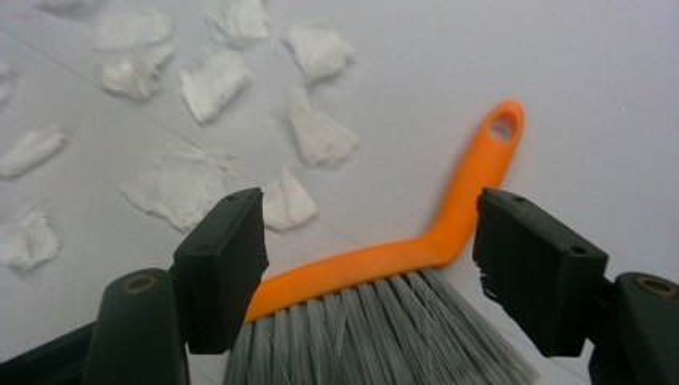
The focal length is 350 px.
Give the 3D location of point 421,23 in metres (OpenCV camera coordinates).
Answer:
(0.061, -0.123, 0.253)

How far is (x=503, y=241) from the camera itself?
0.289ft

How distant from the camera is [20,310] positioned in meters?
0.171

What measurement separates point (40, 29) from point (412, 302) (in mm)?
320

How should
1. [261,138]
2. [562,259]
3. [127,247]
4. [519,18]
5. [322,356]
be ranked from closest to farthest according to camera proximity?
[562,259]
[322,356]
[127,247]
[261,138]
[519,18]

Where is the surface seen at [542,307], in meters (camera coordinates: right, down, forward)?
(0.043, 0.025, 0.074)

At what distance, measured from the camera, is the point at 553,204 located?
0.636ft

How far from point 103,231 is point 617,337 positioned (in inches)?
8.60

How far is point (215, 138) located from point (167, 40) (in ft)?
0.313

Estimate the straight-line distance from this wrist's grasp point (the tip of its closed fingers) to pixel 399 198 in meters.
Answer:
0.087

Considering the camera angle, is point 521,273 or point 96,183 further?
point 96,183

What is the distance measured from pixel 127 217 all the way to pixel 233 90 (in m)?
0.097

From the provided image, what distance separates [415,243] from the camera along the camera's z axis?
0.167 metres

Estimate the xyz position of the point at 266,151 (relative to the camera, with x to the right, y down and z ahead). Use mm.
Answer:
(-43, -24, 208)

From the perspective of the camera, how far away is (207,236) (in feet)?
0.244

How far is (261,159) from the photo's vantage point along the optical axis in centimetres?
20.6

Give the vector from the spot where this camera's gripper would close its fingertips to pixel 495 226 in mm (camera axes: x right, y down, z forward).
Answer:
(33, 3, -21)

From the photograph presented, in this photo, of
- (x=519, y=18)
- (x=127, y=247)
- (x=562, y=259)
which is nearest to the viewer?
(x=562, y=259)

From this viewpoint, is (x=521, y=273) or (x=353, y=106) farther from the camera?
(x=353, y=106)

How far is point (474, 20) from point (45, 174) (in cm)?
30.0

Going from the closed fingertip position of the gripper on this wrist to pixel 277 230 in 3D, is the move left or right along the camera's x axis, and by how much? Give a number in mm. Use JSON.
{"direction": "left", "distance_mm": 42}

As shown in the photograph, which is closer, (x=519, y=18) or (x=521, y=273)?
(x=521, y=273)

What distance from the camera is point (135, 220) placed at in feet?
0.626

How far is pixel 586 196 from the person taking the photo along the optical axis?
19.6 centimetres

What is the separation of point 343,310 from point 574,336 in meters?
0.099

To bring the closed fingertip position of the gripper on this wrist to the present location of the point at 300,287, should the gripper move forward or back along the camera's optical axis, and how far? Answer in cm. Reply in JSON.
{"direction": "forward", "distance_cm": 4.5}

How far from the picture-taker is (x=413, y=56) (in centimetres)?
24.0
